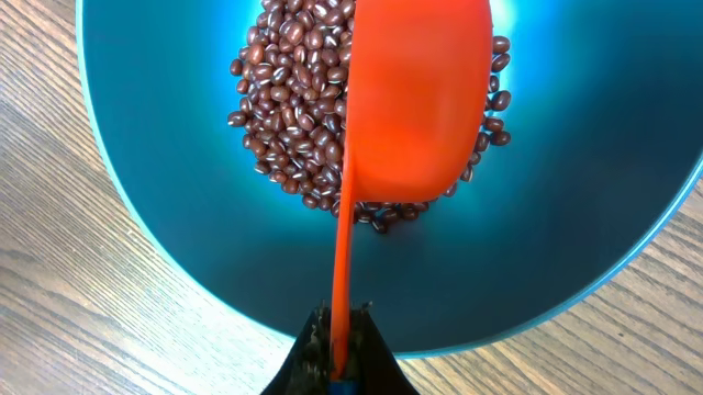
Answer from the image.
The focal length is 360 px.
<question>What forward distance along the gripper's axis separates the fingertips from the blue bowl at x=475, y=272? (in metres)</question>
<answer>The blue bowl at x=475, y=272: 0.027 m.</answer>
<question>Find the offset of the bright orange plastic scoop at x=421, y=49 from the fingertip point, expressed in the gripper frame. (in metres)</question>
<answer>0.017 m right, 0.068 m up and 0.020 m forward from the fingertips.</answer>
<question>In this wrist-cam shot, is the blue bowl at x=475, y=272 on the left or the right side of the fingers?</question>
<answer>It's right for the blue bowl at x=475, y=272.</answer>
